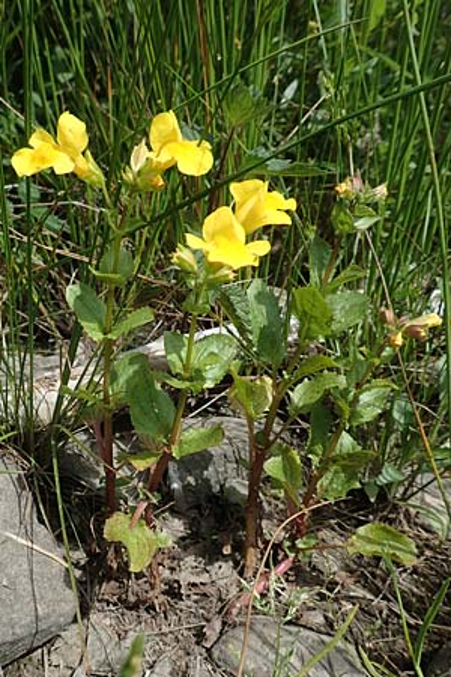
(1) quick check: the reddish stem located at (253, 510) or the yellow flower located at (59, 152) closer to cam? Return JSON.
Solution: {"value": "yellow flower"}
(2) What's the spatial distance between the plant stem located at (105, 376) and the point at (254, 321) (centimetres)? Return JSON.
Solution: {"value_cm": 10.6}
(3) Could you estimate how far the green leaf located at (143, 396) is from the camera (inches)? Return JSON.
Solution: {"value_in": 34.4}
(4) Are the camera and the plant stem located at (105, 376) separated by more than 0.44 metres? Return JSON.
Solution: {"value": true}
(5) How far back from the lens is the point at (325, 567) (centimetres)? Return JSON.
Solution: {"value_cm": 98.5}
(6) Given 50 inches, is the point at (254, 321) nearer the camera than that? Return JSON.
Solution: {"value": true}
